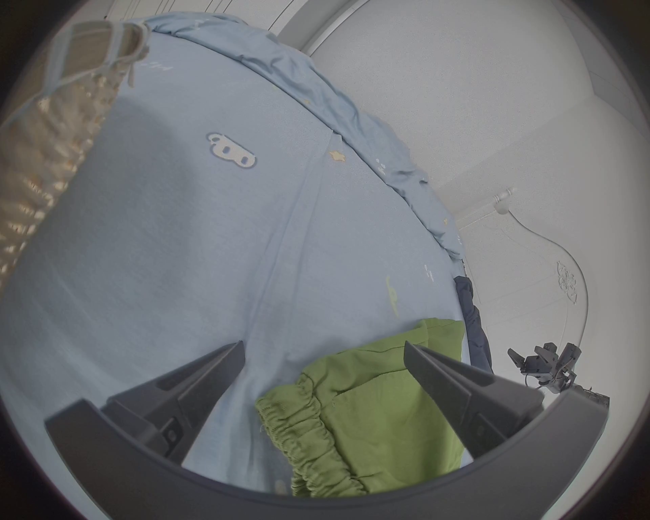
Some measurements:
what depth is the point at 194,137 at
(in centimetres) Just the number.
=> 10.7
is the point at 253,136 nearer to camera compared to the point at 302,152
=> Yes
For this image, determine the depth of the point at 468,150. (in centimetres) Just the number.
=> 106.5
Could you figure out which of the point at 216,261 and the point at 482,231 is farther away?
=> point at 482,231
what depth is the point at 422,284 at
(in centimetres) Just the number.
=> 29.7
